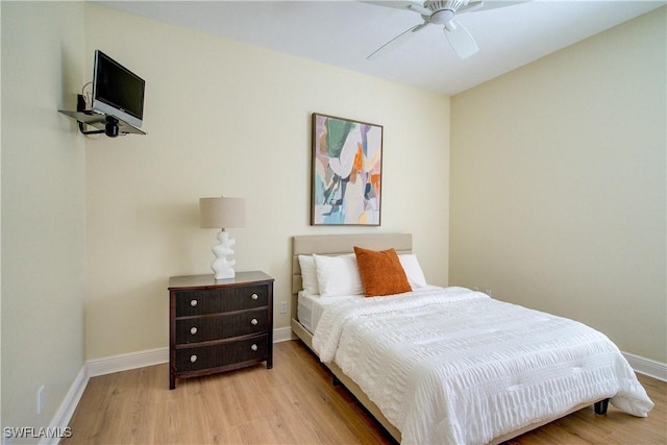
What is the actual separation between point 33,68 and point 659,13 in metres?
4.23

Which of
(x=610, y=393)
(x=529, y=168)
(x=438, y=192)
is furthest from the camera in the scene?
(x=438, y=192)

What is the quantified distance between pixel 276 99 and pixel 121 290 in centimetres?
222

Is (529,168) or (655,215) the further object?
(529,168)

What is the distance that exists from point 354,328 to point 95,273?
208cm

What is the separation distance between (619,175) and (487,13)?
1.78 metres

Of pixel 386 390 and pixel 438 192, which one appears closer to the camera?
pixel 386 390

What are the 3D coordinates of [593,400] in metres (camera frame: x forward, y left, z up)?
(1.83, -1.57, -1.07)

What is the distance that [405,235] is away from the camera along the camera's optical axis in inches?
150

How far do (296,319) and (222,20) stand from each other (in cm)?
282

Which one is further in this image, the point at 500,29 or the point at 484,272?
the point at 484,272

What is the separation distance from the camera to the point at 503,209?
3547 mm

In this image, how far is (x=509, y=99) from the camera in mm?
3471

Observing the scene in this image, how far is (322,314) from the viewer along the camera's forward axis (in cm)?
250

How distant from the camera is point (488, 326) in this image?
2.01 m

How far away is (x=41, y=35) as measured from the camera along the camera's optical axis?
158 centimetres

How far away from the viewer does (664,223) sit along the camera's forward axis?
7.85 ft

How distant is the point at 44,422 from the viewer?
1.56 meters

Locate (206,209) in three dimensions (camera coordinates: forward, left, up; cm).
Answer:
(244, 101, 10)

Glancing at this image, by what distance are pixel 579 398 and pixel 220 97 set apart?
3462 millimetres

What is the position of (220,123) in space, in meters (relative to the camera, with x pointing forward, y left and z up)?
(2.83, 1.05, 0.92)

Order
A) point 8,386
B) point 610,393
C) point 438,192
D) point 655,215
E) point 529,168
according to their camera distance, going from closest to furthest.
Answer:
point 8,386
point 610,393
point 655,215
point 529,168
point 438,192

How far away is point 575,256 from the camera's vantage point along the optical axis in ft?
9.55
